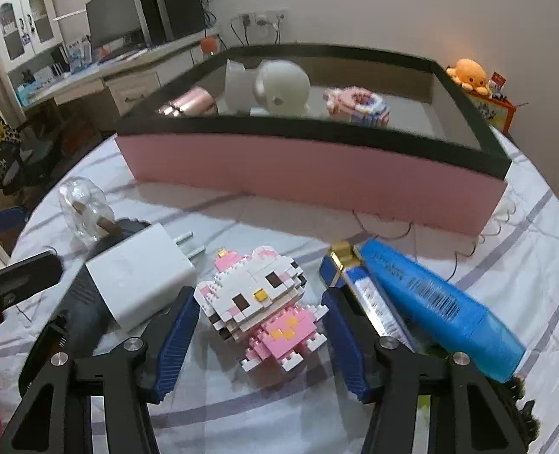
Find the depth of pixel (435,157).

Depth: 12 cm.

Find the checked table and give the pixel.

I don't see any checked table in this image.

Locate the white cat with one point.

This photo doesn't show any white cat.

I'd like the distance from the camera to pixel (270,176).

About 16 cm.

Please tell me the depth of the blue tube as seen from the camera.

Estimated at 10 cm.

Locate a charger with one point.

(139,275)

